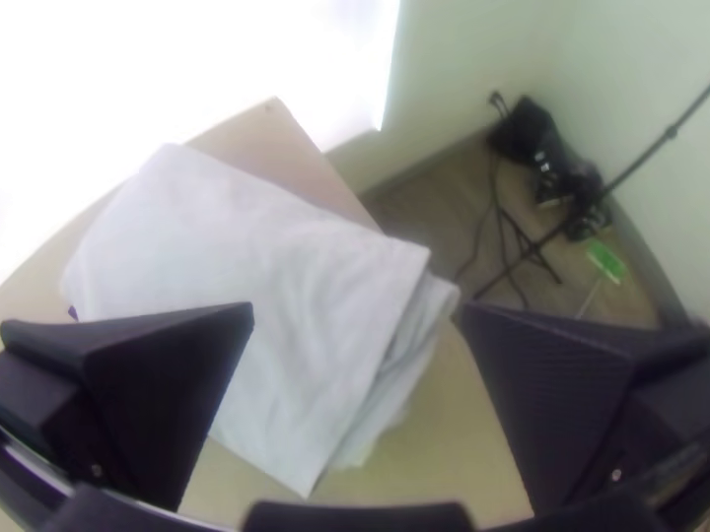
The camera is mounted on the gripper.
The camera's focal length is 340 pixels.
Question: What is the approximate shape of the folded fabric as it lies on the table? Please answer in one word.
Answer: Rectangular

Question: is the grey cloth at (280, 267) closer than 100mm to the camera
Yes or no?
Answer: No.

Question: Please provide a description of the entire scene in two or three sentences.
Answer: The view looks down at a light-coloured tabletop on which a pale cloth lies folded, with two dark gripper jaws in the foreground. Beyond the table, a thin dark pole, cables, dark items and a small bright green object can be seen near the corner of a room with pale walls. A very bright white area fills the upper left of the view.

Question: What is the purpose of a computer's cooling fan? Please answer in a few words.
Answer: To prevent the components from overheating

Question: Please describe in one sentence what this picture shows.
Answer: A pale folded cloth lies on a light-coloured table between the two dark jaws of a gripper, with a stand and other items on the floor beyond.

